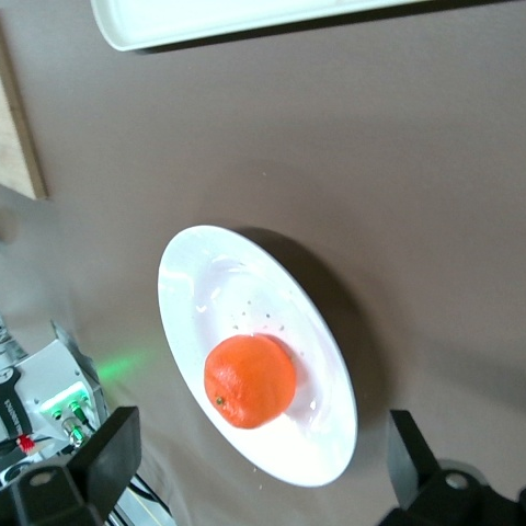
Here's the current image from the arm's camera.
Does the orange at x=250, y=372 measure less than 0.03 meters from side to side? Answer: no
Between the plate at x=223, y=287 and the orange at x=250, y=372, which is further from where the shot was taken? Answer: plate
